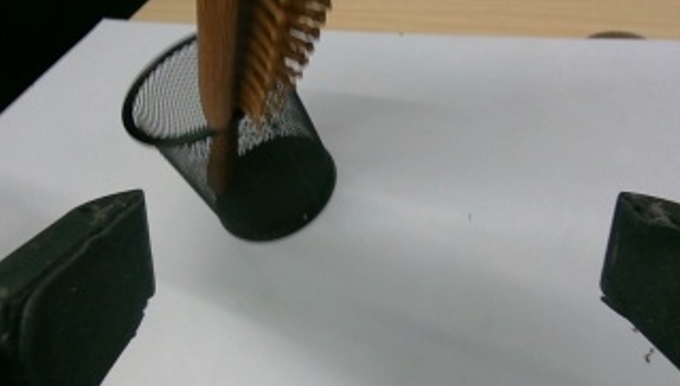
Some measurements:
How far is point (595, 20) beyond the cup at pixel (239, 154) as seen from the camera? About 4.4 in
Please compute the straight-line distance between point (222, 216) and the cup at pixel (239, 154). About 2.5 in
Let me know the depth of point (254, 246). About 11.1 in
How far back from the lens is point (463, 220)? About 9.8 in
Compare the depth of point (282, 199) and point (361, 7); which is closer to the camera? Point (282, 199)
the depth at point (190, 344)? About 10.0 in
what depth is point (222, 216) at About 10.8 in
